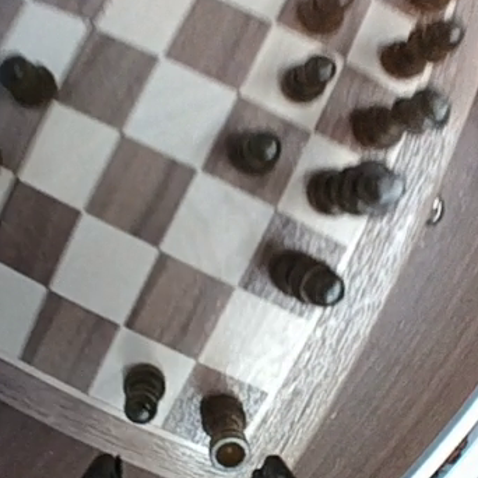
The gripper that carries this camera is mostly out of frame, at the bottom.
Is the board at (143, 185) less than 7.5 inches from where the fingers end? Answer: Yes.
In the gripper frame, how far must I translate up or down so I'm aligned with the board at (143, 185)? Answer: Up 1.4 inches.
